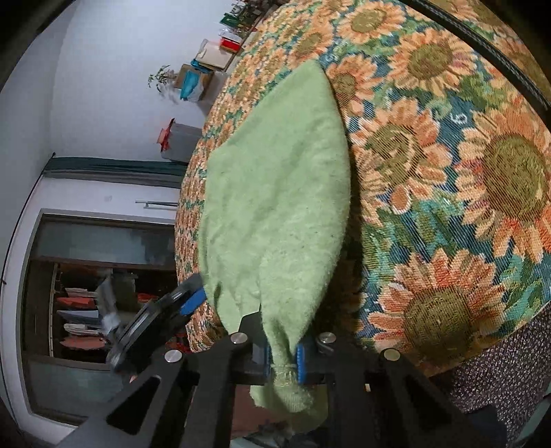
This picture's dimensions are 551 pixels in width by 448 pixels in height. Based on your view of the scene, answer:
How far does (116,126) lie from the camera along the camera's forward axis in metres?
1.917

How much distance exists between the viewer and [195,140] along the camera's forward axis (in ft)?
8.530

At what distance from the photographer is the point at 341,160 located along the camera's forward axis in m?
0.109

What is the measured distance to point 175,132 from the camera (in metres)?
2.364

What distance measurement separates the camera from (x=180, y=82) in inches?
69.17

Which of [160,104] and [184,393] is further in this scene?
[160,104]

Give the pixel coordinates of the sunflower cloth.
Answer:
(448, 172)

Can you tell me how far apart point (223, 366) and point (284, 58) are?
27.2 centimetres

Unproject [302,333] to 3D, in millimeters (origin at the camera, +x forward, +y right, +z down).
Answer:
(88, 12, 42)

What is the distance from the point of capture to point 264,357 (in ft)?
0.248

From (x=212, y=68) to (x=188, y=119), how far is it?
33.56 inches

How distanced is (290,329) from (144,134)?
3.159 metres

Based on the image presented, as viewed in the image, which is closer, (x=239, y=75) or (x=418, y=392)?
(x=418, y=392)

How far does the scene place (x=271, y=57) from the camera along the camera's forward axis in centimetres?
19.7

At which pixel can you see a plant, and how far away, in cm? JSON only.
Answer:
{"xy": [163, 75], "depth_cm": 163.8}

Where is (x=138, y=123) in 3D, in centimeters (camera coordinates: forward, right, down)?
(204.7, -182.4, -151.8)

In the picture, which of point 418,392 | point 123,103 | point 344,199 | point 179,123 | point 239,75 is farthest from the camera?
point 179,123

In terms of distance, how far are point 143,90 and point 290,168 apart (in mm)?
2825

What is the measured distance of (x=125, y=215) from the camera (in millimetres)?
2059
